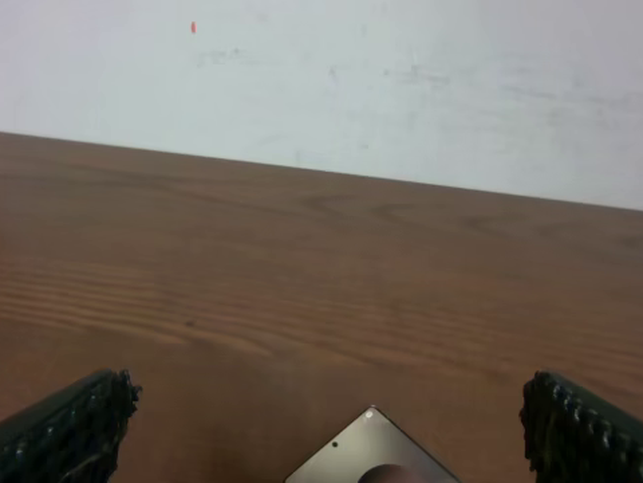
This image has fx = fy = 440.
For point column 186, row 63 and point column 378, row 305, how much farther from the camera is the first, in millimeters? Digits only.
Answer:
172
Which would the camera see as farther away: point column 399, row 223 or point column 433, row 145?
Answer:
point column 433, row 145
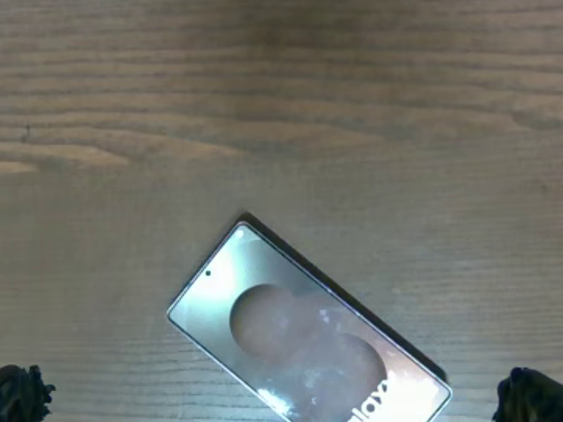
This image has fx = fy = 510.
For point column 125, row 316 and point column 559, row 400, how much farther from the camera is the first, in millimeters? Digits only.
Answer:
230
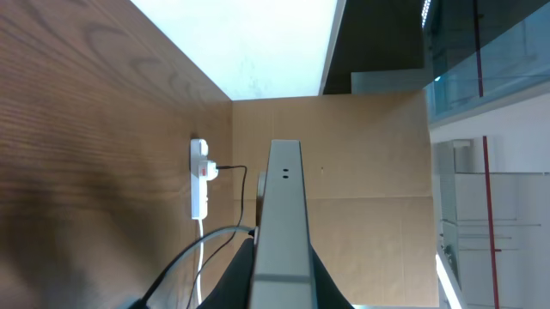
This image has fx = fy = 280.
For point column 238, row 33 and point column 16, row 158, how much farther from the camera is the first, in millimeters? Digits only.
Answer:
330
